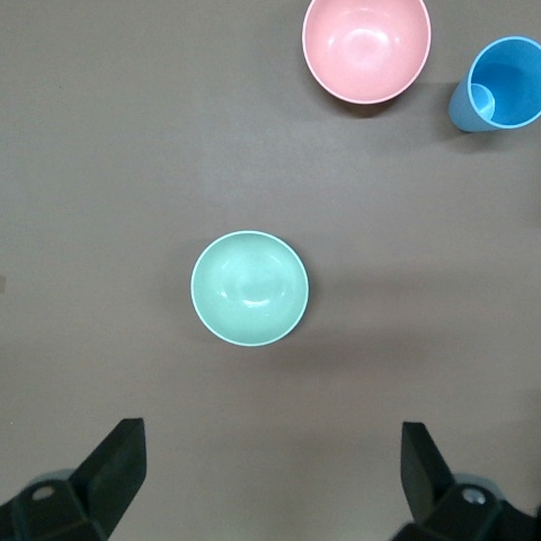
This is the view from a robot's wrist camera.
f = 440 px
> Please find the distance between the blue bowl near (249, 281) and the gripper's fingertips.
Measured at the fingertips, my distance to the blue bowl near (249, 281) is 391 mm.
